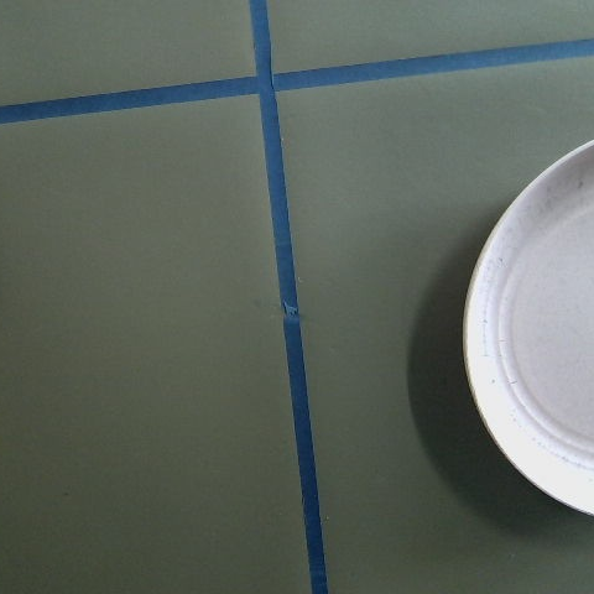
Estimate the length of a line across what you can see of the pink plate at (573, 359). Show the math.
Physical span ≈ 18.7 cm
Edges: (549, 167), (549, 495)
Apparent span = 495 - 167 = 328 px
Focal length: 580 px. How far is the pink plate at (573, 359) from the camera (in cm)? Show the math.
Distance from the camera = focal length * physical span / apparent span = 580 * 18.7 / 328 = 33.1 cm
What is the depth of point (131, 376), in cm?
35.5
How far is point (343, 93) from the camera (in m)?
0.340
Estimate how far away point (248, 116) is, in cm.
34.1
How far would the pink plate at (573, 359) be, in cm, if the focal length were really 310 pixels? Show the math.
Distance from the camera = focal length * physical span / apparent span = 310 * 18.7 / 328 = 17.7 cm
